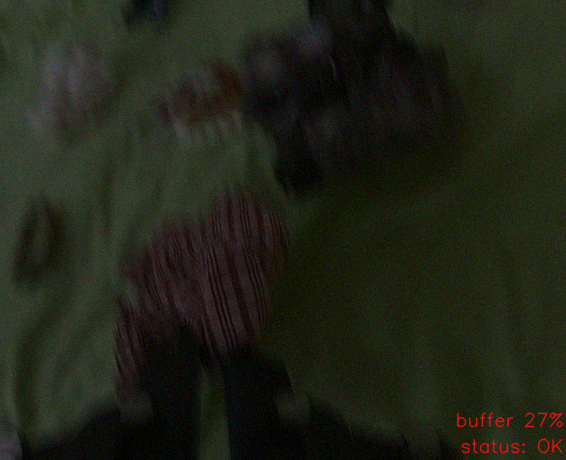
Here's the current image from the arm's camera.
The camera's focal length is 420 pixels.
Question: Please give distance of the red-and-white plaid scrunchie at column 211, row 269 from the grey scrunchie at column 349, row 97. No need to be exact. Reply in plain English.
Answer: Around 9 cm.

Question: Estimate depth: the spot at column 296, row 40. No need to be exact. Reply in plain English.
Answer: Around 19 cm.

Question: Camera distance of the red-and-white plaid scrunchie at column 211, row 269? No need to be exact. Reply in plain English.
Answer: I'd estimate 11 cm.

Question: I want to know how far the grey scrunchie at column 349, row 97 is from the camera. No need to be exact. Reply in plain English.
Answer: The grey scrunchie at column 349, row 97 sits about 16 cm away.

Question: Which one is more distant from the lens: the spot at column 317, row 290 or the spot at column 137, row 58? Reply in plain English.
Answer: The spot at column 137, row 58 lies farther out.

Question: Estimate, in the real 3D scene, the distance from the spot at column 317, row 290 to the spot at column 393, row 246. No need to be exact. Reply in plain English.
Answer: About 4 cm.

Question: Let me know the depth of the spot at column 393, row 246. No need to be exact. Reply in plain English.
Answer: 17 cm, roughly.

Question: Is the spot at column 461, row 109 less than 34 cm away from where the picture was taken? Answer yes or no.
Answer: yes

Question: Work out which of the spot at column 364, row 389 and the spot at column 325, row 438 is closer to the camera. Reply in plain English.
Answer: I'd say the spot at column 325, row 438.

